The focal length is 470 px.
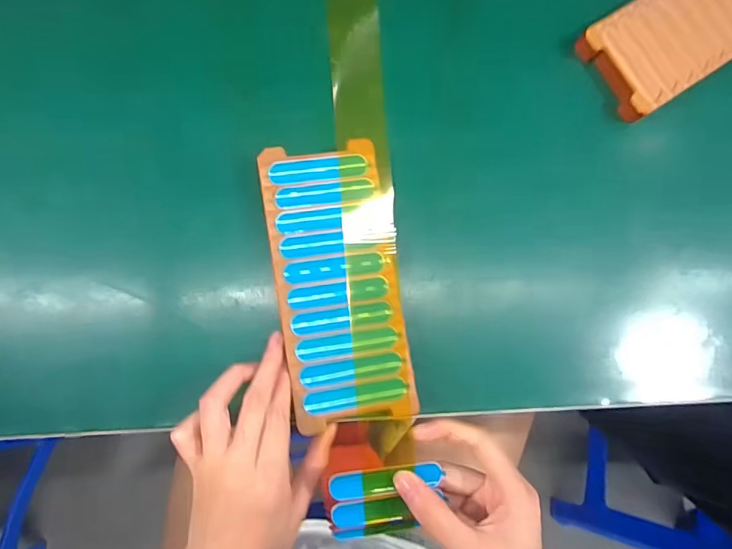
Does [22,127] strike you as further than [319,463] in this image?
Yes

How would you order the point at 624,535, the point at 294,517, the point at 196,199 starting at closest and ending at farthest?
the point at 294,517, the point at 196,199, the point at 624,535

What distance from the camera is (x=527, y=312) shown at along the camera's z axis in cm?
32.9

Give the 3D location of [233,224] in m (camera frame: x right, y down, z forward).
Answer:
(-0.087, -0.031, 0.306)

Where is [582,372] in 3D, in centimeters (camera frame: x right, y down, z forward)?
(14.7, 6.8, 32.4)

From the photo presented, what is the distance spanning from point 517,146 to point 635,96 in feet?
0.288

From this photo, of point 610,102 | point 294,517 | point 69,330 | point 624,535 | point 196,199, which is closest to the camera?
point 294,517

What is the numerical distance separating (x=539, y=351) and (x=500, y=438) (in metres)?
0.227

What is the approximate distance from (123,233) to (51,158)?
66mm

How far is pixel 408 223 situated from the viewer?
0.315 m

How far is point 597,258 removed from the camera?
34.3cm

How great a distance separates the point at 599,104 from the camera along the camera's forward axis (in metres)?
0.359

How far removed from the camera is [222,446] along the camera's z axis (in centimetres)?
24.2

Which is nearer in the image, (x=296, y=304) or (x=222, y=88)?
(x=296, y=304)

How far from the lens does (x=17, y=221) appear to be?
286 millimetres

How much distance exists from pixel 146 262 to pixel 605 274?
30.9cm

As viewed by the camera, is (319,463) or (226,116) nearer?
(319,463)

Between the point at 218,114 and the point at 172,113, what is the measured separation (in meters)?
0.030

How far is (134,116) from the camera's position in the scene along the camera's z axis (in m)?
0.311

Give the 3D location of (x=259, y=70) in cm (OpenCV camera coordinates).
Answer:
(-7.5, -14.0, 33.5)

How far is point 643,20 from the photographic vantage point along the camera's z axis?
1.181 ft

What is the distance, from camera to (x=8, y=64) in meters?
0.295

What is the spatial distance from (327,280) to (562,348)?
0.554ft
